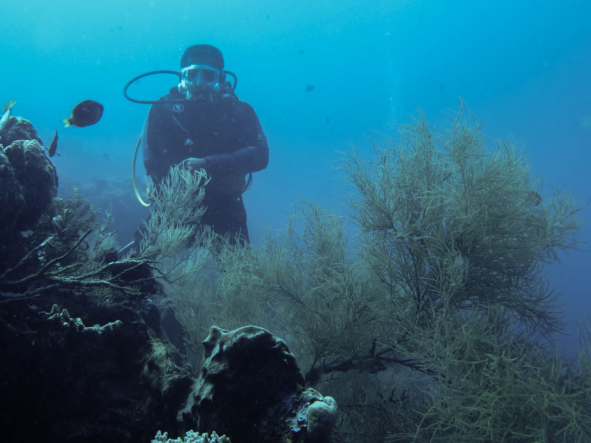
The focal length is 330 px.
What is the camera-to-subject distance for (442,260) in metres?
4.34

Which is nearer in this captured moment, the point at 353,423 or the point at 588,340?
the point at 588,340

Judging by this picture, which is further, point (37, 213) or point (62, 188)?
point (62, 188)

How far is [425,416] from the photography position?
3.45 meters

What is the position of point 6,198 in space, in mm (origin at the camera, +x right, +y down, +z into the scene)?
(-2710, -205, 2922)

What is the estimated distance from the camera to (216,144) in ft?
26.7

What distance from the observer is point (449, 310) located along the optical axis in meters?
4.32

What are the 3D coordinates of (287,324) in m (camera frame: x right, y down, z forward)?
(-0.16, 1.74, 5.41)

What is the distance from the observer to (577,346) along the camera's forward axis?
156 inches

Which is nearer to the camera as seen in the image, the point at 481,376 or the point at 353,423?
the point at 481,376

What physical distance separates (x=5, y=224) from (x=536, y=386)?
562 centimetres

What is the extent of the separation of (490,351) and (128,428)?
409 cm

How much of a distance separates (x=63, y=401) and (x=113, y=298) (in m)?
1.01

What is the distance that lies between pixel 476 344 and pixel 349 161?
9.89 ft

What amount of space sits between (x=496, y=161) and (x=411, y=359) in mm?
2981

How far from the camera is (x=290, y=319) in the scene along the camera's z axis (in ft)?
16.4

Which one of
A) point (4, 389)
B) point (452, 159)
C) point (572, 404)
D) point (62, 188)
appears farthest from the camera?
point (62, 188)

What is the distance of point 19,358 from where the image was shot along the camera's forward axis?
88.7 inches

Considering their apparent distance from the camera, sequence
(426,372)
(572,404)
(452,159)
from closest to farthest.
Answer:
(572,404) → (426,372) → (452,159)

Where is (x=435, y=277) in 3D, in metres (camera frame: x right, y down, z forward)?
(1.81, 0.76, 4.46)

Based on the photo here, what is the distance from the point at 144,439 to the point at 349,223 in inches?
161

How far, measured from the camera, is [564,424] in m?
3.66

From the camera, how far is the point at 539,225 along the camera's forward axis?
499 centimetres
